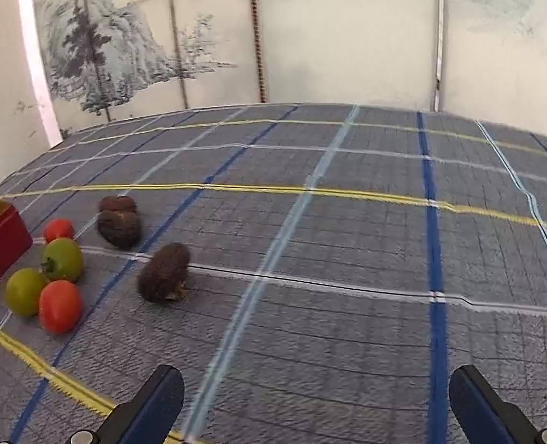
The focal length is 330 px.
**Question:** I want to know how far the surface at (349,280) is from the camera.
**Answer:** around 18.9 cm

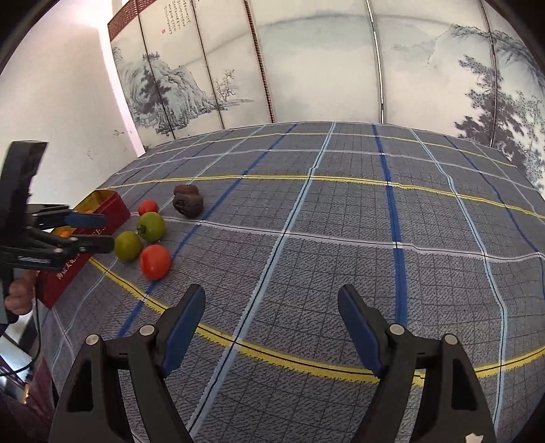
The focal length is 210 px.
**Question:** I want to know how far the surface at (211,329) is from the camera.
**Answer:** around 13.6 cm

